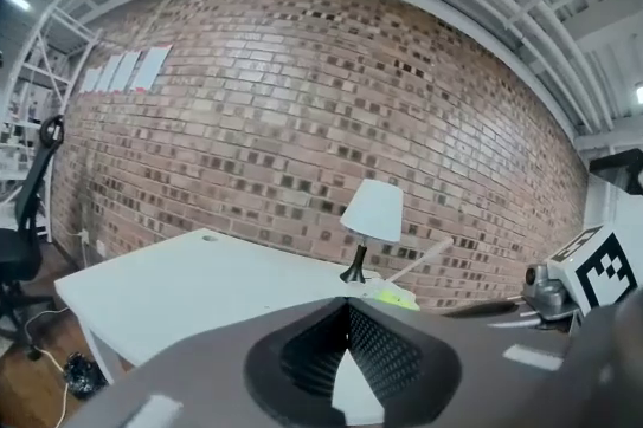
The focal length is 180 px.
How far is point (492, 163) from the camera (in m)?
0.86
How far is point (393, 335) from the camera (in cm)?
6.6
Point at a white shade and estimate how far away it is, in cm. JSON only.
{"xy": [374, 211], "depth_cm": 53.2}
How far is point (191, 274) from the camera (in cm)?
34.4
